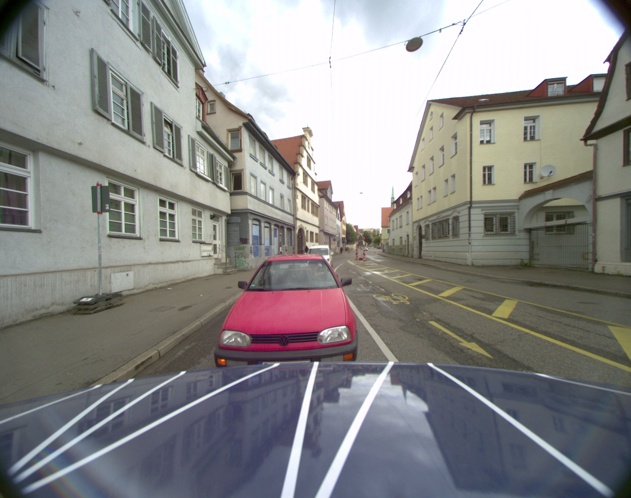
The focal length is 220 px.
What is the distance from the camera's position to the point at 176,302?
21.6 feet

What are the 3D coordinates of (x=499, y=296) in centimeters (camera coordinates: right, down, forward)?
(591, 147, 718)

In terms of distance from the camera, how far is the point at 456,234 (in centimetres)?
1713

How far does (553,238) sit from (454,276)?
921cm

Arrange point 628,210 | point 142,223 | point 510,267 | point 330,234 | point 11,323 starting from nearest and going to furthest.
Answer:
point 11,323 < point 142,223 < point 628,210 < point 510,267 < point 330,234

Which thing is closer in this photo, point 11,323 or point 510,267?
point 11,323

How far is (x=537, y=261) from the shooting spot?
15.0 metres

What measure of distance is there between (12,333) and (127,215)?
155 inches

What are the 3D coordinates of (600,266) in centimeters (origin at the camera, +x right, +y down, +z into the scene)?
(1320, 68, 1031)

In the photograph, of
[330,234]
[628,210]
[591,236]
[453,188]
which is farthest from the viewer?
[330,234]

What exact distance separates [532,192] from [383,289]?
44.7 ft

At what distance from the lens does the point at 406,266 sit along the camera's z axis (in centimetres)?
1827

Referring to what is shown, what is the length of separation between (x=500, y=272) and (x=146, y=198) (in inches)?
692

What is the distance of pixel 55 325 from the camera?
15.2 feet

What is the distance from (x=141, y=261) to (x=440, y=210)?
69.6 feet

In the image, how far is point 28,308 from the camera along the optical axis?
172 inches

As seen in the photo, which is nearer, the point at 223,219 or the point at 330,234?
the point at 223,219

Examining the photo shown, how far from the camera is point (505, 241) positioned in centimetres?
1527

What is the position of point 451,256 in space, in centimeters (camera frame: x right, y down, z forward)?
(1087, 39, 1790)

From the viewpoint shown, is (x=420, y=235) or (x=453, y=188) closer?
(x=453, y=188)

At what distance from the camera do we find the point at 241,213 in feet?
46.2

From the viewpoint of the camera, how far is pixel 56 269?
492cm

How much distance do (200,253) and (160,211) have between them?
2954 millimetres
